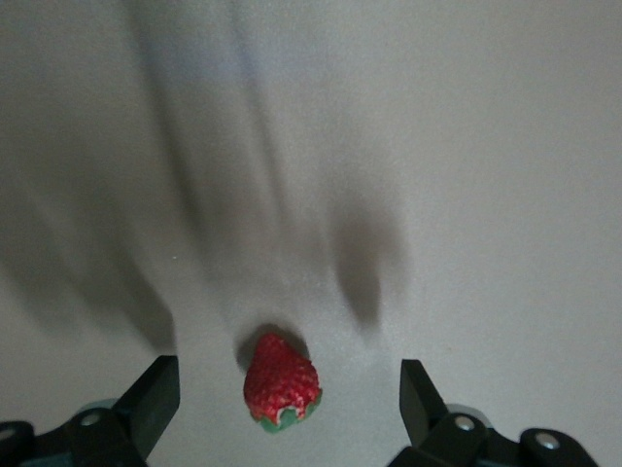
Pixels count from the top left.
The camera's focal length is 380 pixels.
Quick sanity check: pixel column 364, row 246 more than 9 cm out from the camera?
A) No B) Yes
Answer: B
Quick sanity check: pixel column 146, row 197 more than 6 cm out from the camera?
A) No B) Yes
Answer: B
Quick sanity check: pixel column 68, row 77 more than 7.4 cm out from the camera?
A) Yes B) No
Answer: A
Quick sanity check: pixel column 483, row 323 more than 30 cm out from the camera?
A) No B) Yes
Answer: A
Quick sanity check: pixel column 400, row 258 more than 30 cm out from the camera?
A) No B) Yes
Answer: A
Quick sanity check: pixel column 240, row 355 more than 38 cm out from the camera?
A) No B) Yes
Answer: A
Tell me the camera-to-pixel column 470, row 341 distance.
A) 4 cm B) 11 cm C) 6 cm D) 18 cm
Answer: D
